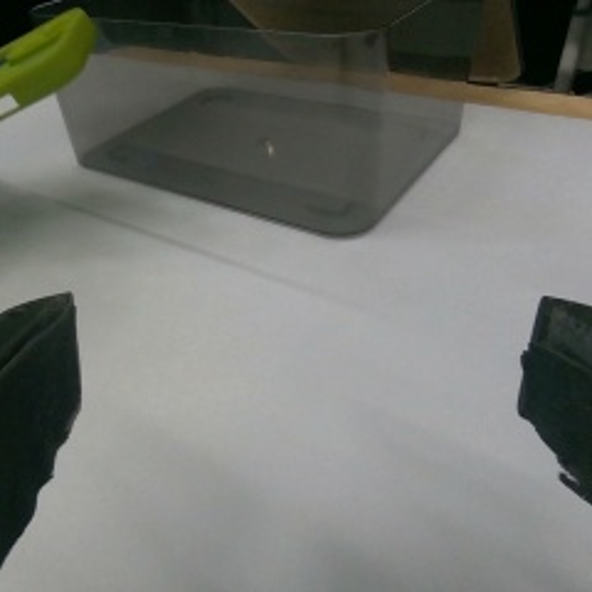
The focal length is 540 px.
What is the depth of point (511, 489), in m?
0.16
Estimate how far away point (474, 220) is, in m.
0.28
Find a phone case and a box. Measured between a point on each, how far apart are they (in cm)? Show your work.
Phone case: at (18, 75), depth ≈ 22.6 cm
Box: at (247, 117), depth ≈ 26.3 cm
Gap in the image plane ≈ 9.8 cm
Depth gap = 26.3 - 22.6 = 3.7 cm
Distance = sqrt(gap in the image plane^2 + depth gap^2) = sqrt(9.8^2 + 3.7^2) = 10.5 cm
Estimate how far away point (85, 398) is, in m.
0.21
